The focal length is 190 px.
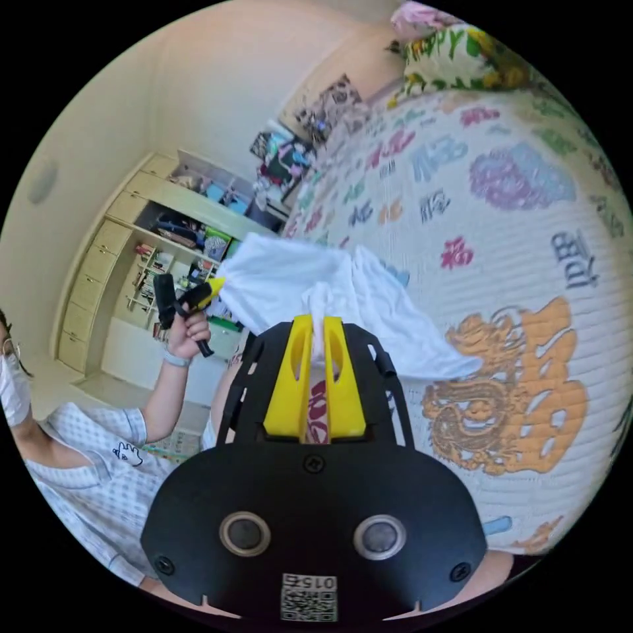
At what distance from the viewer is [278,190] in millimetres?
1927

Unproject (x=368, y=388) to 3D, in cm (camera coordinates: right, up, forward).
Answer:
(2.1, -2.8, 7.2)

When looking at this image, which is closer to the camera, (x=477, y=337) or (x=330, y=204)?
(x=477, y=337)

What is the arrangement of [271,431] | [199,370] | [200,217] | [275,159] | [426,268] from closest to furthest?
[271,431], [426,268], [275,159], [200,217], [199,370]

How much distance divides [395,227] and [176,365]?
56.0 cm

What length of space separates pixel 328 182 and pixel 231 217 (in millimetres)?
2273

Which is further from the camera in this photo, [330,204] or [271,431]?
[330,204]

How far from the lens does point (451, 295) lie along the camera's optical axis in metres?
0.199

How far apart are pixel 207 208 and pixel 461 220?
309.6cm

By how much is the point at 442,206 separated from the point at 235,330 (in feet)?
9.119

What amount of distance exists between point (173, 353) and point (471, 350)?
536 mm

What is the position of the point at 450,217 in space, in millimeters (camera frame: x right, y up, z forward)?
(207, 161, 218)

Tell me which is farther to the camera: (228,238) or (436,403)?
(228,238)

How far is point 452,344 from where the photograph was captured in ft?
0.599

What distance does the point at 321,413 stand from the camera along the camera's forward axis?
0.318 metres

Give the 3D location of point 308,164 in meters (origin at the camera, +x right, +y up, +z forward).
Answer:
(-0.092, 1.516, 1.426)

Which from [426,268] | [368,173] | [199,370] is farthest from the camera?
[199,370]

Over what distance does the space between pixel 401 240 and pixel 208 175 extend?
11.237 feet

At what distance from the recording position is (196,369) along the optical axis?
2578 millimetres

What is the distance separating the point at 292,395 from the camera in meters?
0.070

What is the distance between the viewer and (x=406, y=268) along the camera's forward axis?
10.62 inches

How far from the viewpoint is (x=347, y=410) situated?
0.065 m

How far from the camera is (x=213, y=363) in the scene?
274.3cm
